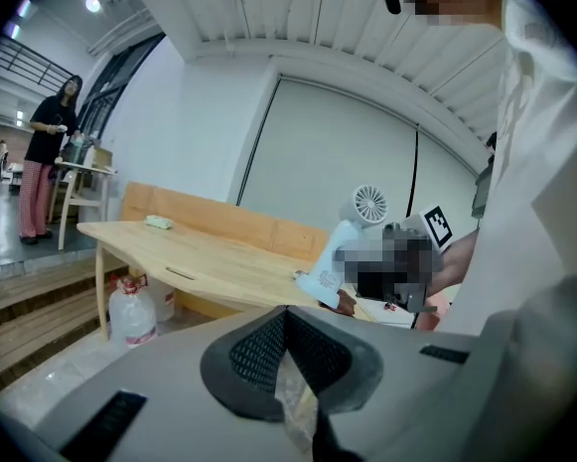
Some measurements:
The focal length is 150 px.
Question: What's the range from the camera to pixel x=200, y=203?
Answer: Around 1104 mm

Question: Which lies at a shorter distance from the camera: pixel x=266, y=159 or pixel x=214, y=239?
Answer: Pixel x=214, y=239

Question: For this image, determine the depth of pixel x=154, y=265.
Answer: Around 385 mm

